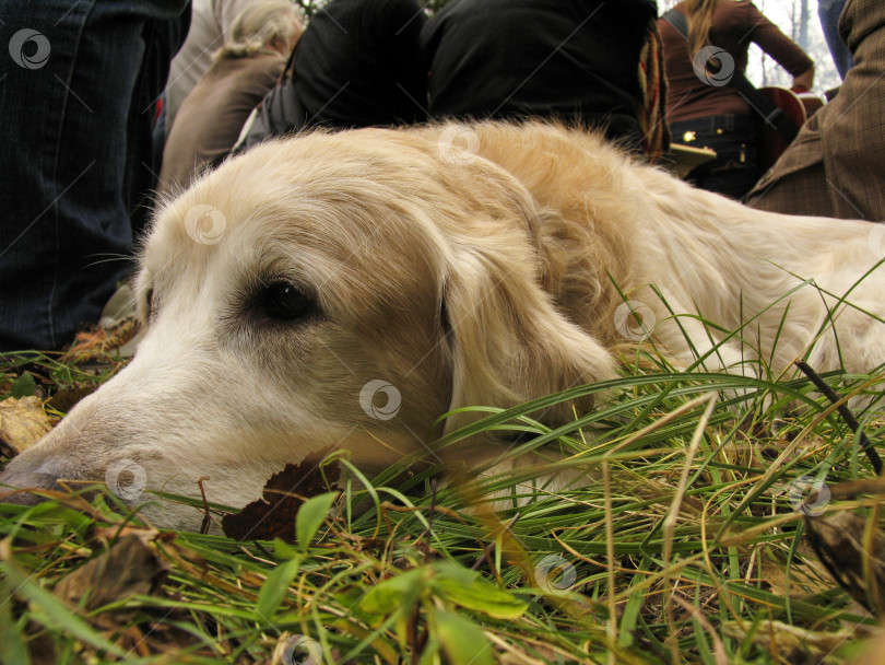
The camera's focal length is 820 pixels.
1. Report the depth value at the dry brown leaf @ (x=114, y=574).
~377mm
